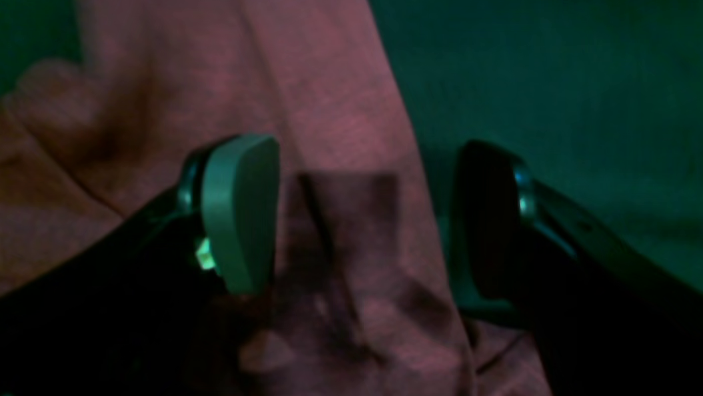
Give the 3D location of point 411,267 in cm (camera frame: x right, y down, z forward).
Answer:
(1.8, 2.1, 11.1)

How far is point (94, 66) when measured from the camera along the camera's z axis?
10.3 cm

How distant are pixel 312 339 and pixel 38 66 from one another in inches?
4.57

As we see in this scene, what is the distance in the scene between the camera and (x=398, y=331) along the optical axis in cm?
11.2

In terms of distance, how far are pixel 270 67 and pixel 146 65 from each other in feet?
0.111

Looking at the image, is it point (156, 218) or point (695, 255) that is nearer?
point (156, 218)

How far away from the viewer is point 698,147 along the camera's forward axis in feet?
0.426

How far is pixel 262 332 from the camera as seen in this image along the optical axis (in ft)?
0.375

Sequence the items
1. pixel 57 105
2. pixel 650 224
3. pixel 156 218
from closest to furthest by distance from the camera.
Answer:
1. pixel 156 218
2. pixel 57 105
3. pixel 650 224

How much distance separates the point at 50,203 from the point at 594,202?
0.176 meters

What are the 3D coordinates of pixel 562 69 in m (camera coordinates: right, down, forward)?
(0.073, -0.045, 0.123)

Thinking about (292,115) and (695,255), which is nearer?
(292,115)

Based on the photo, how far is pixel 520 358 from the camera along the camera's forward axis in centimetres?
12.0

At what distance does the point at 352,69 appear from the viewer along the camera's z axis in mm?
107

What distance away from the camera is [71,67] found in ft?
0.346

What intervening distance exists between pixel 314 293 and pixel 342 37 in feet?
0.257

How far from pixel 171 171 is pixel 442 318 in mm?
93

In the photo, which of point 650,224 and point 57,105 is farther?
point 650,224

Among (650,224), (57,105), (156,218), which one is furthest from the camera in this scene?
(650,224)

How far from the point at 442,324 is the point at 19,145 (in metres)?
0.131

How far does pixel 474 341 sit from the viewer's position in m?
0.119

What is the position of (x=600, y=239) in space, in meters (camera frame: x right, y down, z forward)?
(0.046, 0.008, 0.065)

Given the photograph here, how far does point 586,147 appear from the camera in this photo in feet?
0.420
